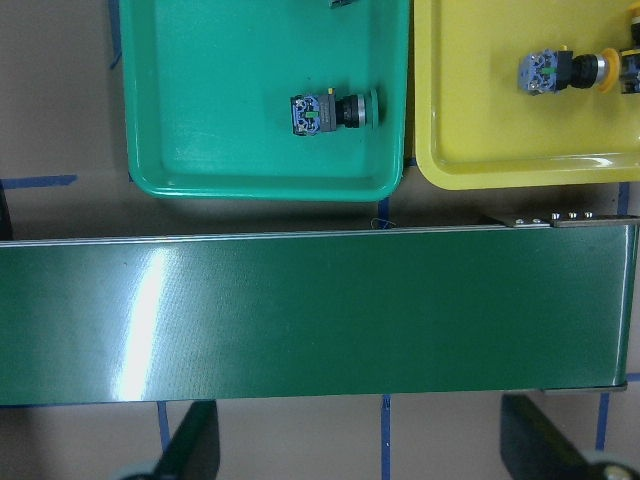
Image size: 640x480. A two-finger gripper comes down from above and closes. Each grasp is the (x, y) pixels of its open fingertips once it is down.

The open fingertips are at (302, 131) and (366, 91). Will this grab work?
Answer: No

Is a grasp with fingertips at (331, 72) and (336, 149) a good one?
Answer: Yes

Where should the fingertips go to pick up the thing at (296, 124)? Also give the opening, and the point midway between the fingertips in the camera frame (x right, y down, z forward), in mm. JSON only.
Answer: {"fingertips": [[330, 78], [338, 143]], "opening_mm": 59, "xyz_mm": [11, -121, 436]}

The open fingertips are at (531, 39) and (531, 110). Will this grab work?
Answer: Yes

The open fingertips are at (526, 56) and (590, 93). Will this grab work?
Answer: No

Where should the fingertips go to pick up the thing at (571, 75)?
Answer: [[560, 103], [564, 43]]

